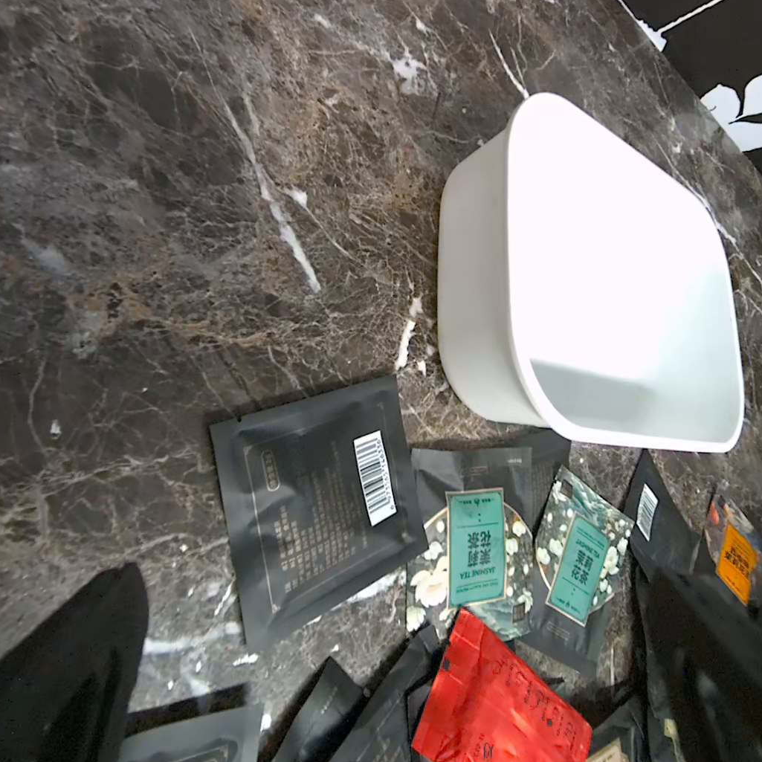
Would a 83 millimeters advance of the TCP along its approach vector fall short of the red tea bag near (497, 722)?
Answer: No
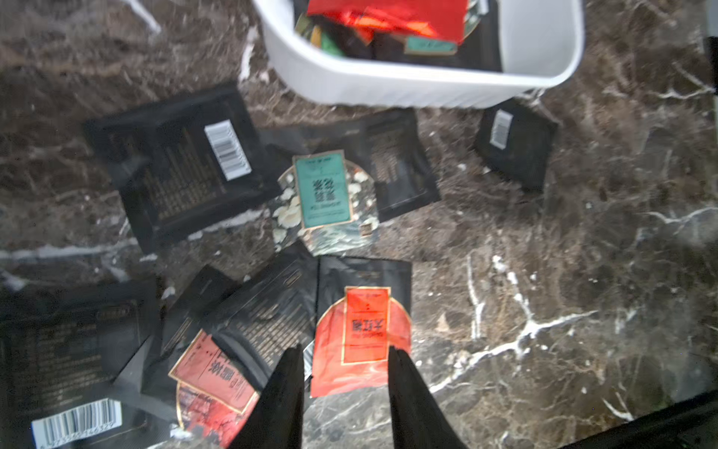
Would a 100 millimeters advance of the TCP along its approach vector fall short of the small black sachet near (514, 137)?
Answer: Yes
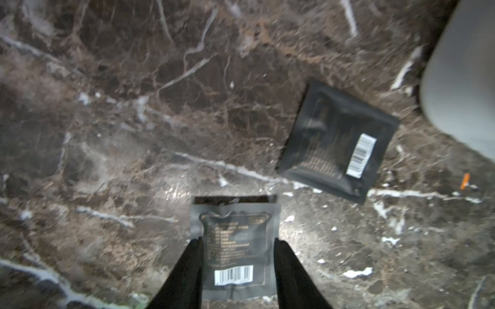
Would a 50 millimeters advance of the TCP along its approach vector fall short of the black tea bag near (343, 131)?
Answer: Yes
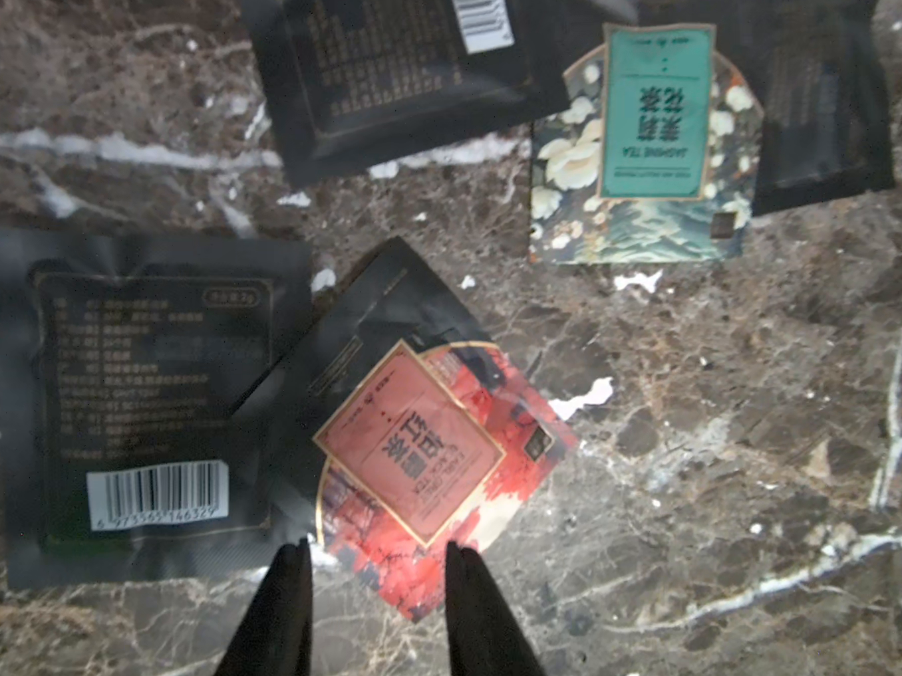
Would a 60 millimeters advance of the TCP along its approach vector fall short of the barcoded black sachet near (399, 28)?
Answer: Yes
